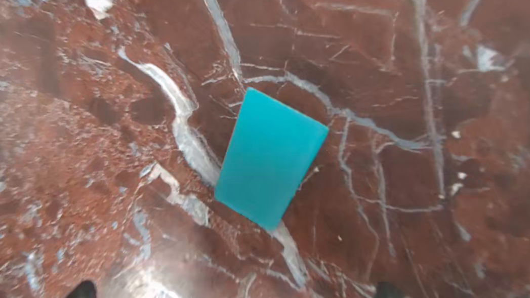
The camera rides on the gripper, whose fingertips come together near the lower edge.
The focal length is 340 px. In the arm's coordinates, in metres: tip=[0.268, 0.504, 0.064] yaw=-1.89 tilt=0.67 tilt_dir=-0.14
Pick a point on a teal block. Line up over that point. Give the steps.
Teal block: pixel (269, 158)
Going straight down, the gripper lands at: (244, 253)
Gap right in the image ~ 0.011 m
Gap up in the image ~ 0.036 m
Image right, in the arm's axes = (cos(yaw), sin(yaw)) = (cos(-1.89), sin(-1.89)) = (-0.314, -0.949)
Image up, in the arm's axes = (-sin(yaw), cos(yaw)) = (0.949, -0.314)
Move = gap right * image right + gap up * image up = 0.011 * (-0.314, -0.949) + 0.036 * (0.949, -0.314) = (0.031, -0.022) m
New position = tip + move = (0.268, 0.504) + (0.031, -0.022) = (0.299, 0.482) m
Length of the move = sqrt(0.031**2 + (-0.022)**2) = 0.038 m
Lined up before moving (within 0.02 m)? 0.038 >= 0.02, so no
